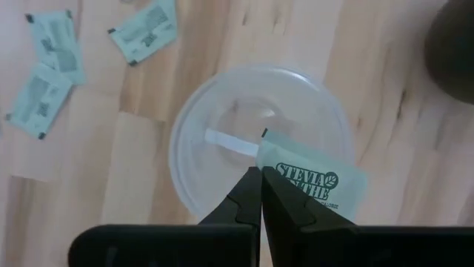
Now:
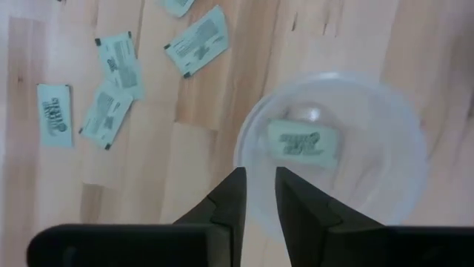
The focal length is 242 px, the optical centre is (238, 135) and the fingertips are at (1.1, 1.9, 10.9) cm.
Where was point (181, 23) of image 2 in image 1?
[129, 7]
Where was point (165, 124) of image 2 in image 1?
[109, 114]
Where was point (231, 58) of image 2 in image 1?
[180, 48]
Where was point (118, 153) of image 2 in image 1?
[53, 143]
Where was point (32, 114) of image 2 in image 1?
out of view
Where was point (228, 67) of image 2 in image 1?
[177, 56]
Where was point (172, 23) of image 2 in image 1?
[118, 6]
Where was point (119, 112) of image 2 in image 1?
[55, 98]
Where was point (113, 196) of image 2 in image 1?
[48, 191]
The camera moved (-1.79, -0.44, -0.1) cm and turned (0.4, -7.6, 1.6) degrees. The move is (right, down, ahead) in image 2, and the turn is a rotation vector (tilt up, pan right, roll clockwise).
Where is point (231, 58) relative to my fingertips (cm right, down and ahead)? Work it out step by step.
Match in image 1: (180, 48)
Lens distortion: small
With the camera's turn undone = (180, 48) rotated by (-0.4, 7.6, -1.6) degrees = (211, 53)
Parallax in x = 211 - 231 = -20 px
Pixels from centre = 211 - 238 = -27 px
Depth = (focal length * move right - pixels from centre * move ahead) / parallax = (242 * (-1.79) - (-27) * (-0.1)) / (-20) = (-433.18 - 2.7) / (-20) = -435.88 / (-20) = 21.8 cm
Right of the camera = (x - centre x) * depth / focal length = (231 - 238) * 21.8 / 242 = -0.6 cm
Down from the camera = (y - centre y) * depth / focal length = (58 - 135) * 21.8 / 242 = -6.9 cm
From the fingertips = (right, down, depth) - fingertips = (-0.6, -6.9, 21.8) - (1.1, 1.9, 10.9) = (-1.7, -8.8, 10.9) cm
Between the fingers? no
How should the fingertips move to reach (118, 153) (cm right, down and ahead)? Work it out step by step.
Match in image 1: (53, 143)
Lens distortion: small
With the camera's turn undone = (53, 143) rotated by (-0.4, 7.6, -1.6) degrees = (100, 148)
Parallax in x = 100 - 118 = -18 px
Pixels from centre = 100 - 238 = -138 px
Depth = (focal length * move right - pixels from centre * move ahead) / parallax = (242 * (-1.79) - (-138) * (-0.1)) / (-18) = (-433.18 - 13.8) / (-18) = -446.98 / (-18) = 24.8 cm
Right of the camera = (x - centre x) * depth / focal length = (118 - 238) * 24.8 / 242 = -12.3 cm
Down from the camera = (y - centre y) * depth / focal length = (153 - 135) * 24.8 / 242 = 1.8 cm
From the fingertips = (right, down, depth) - fingertips = (-12.3, 1.8, 24.8) - (1.1, 1.9, 10.9) = (-13.4, -0.1, 13.9) cm
Between the fingers? no
